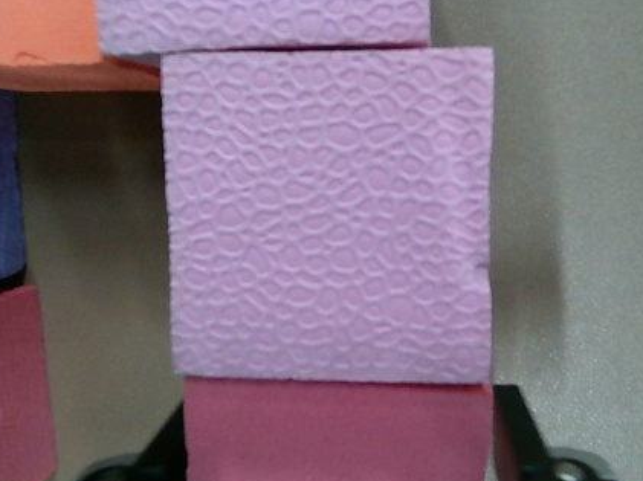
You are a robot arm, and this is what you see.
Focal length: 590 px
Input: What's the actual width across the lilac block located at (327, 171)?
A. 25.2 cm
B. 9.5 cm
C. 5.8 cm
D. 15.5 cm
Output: C.
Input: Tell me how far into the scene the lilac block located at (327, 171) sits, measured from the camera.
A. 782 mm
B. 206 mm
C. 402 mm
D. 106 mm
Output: D.
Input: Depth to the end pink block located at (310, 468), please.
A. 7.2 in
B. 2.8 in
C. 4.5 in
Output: C.
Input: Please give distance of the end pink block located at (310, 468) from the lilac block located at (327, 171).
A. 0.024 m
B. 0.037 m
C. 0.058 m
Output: C.
